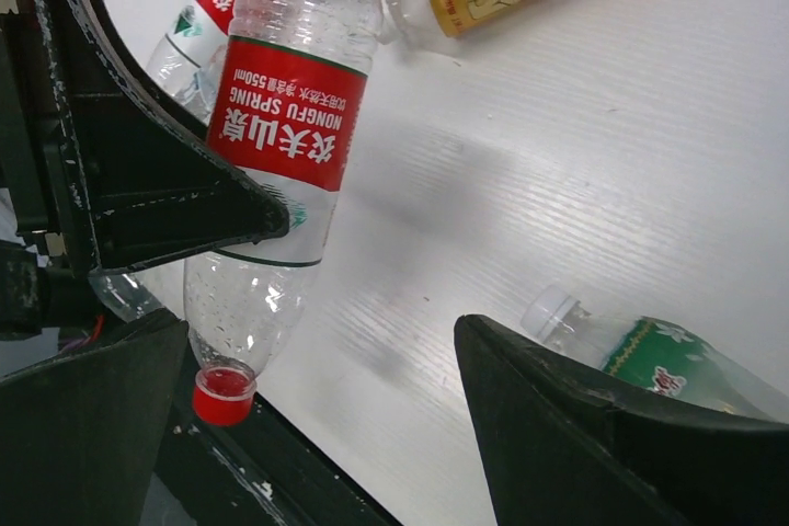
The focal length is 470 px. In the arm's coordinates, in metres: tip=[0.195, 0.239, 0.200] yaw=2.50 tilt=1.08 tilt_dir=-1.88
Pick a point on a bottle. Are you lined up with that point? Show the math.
Bottle: pixel (301, 41)
Spot straight below the gripper: (475, 317)
Offset right in the image ≈ -0.021 m
Offset up in the image ≈ 0.110 m
Image right, in the arm's axes = (cos(yaw), sin(yaw)) = (cos(2.50), sin(2.50)) = (-0.801, 0.598)
Image up, in the arm's axes = (-sin(yaw), cos(yaw)) = (-0.598, -0.801)
Move = offset right · image right + offset up · image up = -0.021 · (-0.801, 0.598) + 0.110 · (-0.598, -0.801) = (-0.049, -0.101) m
Goal = tip + move = (0.195, 0.239) + (-0.049, -0.101) = (0.146, 0.138) m
Length of the move = √((-0.049)² + (-0.101)²) = 0.112 m
Lined up (within 0.02 m)? 0.112 ≥ 0.02, so no
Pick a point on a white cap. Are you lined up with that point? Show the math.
White cap: pixel (553, 304)
Spot straight below the gripper: (475, 317)
Offset right in the image ≈ 0.053 m
Offset up in the image ≈ 0.008 m
Image right, in the arm's axes = (cos(yaw), sin(yaw)) = (cos(2.50), sin(2.50)) = (-0.801, 0.598)
Image up, in the arm's axes = (-sin(yaw), cos(yaw)) = (-0.598, -0.801)
Move = offset right · image right + offset up · image up = 0.053 · (-0.801, 0.598) + 0.008 · (-0.598, -0.801) = (-0.047, 0.025) m
Goal = tip + move = (0.195, 0.239) + (-0.047, 0.025) = (0.148, 0.264) m
Length of the move = √((-0.047)² + 0.025²) = 0.053 m
Lined up (within 0.02 m)? 0.053 ≥ 0.02, so no
